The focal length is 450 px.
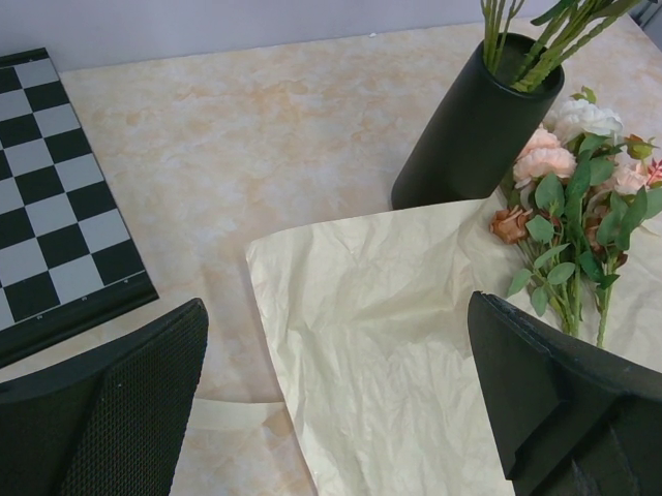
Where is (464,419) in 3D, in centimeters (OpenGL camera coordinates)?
(12.5, -15.9, -41.1)

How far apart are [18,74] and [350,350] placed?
17.84 inches

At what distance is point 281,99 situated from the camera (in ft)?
1.858

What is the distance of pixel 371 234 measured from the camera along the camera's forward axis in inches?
15.71

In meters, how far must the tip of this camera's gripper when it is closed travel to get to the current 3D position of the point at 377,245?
0.256

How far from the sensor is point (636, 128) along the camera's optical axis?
64.1cm

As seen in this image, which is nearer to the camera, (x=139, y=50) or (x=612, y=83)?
(x=139, y=50)

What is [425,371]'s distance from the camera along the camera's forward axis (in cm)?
41.5

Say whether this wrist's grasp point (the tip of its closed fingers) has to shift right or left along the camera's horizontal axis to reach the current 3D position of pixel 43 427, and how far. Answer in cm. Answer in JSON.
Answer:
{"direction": "left", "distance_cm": 4.7}

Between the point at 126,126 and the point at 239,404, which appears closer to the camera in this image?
the point at 239,404

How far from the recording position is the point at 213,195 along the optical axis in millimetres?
491

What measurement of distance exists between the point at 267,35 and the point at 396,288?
39.6cm

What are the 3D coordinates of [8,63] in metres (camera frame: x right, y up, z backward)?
(-0.346, 0.198, -0.484)

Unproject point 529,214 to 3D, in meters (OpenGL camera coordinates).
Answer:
(0.221, 0.038, -0.491)

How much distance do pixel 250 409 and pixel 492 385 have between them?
0.315m

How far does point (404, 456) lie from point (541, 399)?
1.068ft

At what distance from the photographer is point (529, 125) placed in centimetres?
34.8

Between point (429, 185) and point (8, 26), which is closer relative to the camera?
point (429, 185)

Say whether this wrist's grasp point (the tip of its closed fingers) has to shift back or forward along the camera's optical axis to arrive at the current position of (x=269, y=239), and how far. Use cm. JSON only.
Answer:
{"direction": "forward", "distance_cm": 22.7}

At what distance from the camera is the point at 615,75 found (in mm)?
690

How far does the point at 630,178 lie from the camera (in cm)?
51.1

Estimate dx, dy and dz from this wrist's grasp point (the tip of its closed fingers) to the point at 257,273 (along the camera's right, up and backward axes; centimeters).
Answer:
(-6.5, -0.2, -22.1)

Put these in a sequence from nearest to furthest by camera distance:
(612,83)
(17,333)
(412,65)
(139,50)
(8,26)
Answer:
(17,333) < (8,26) < (139,50) < (412,65) < (612,83)

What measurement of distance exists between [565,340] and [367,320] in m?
0.318

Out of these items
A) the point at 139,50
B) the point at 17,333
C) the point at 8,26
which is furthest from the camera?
the point at 139,50

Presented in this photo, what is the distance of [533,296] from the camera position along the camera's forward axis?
1.597 ft

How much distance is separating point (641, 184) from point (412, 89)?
30.7 cm
